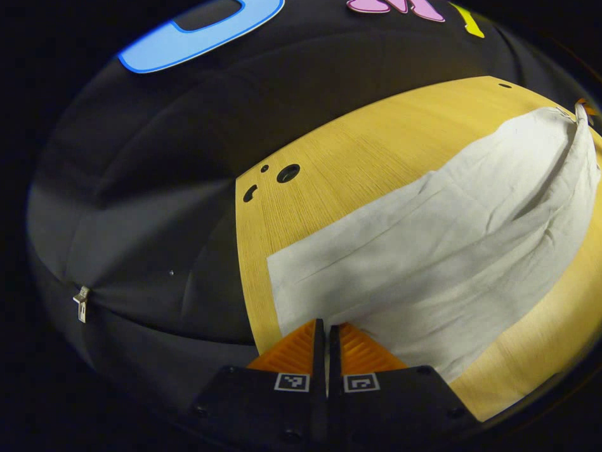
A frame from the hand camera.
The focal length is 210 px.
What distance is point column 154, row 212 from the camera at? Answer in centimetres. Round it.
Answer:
40 cm
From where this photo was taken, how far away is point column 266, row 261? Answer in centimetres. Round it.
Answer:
31 cm
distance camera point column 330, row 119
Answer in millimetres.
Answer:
439 mm
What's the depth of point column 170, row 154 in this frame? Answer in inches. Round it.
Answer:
14 in
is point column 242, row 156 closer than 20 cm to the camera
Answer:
No
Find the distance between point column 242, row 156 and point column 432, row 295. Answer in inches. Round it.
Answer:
19 in
